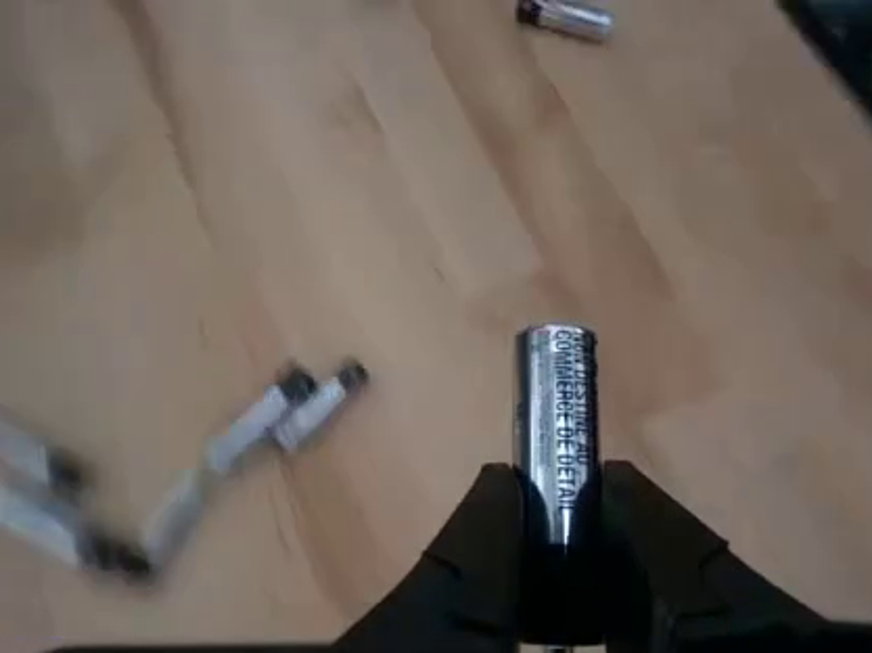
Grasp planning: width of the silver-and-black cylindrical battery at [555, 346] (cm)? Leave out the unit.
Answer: 1.2
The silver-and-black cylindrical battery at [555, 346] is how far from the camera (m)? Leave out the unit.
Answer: 0.106
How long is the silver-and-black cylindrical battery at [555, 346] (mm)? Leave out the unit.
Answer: 47
